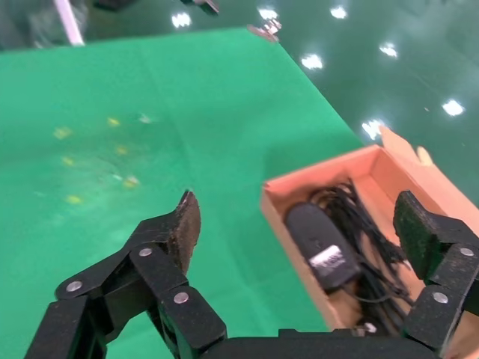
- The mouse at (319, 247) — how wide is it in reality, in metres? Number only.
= 0.048
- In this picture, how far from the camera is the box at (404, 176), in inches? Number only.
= 16.3
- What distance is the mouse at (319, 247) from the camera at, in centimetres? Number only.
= 34.0
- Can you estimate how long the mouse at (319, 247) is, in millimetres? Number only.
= 100
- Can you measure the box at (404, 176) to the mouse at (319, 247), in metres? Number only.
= 0.158
